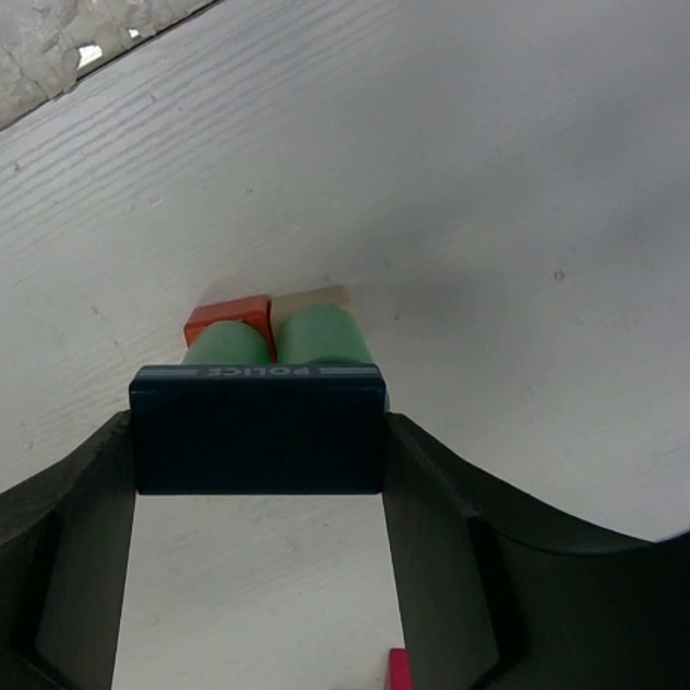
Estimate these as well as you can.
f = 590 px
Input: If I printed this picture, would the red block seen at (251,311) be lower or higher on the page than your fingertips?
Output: The red block seen at (251,311) is higher in the picture.
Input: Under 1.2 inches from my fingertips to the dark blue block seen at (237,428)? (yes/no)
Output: yes
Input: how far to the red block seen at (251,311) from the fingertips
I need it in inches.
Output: That's about 3 inches.
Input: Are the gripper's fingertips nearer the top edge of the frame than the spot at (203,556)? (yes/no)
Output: Yes.
